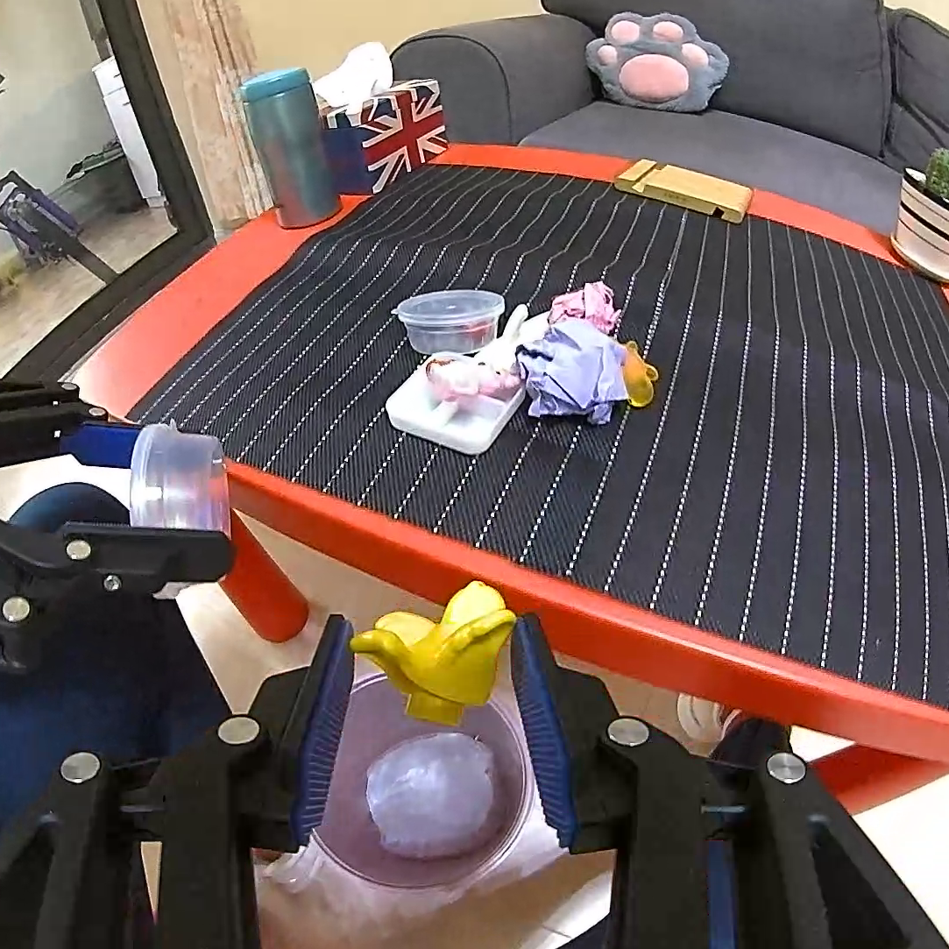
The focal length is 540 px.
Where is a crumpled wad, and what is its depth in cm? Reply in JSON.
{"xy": [428, 797], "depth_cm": 54.2}
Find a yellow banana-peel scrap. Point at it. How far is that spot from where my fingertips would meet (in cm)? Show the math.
Where the fingertips would meet: at (432, 647), depth ≈ 12.9 cm
Yellow banana-peel scrap: at (437, 653), depth ≈ 11.8 cm
Ahead = object depth - fingertip depth = 11.8 - 12.9 = -1.1 cm
Right of the fingertips ≈ 0.1 cm
Down from the fingertips ≈ -0.2 cm
Total distance = √(ahead² + right² + down²) = √((-1.1)² + 0.1² + (-0.2)²) = 1.1 cm
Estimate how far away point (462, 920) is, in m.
0.478
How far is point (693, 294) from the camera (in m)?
0.315
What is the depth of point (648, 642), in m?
0.195
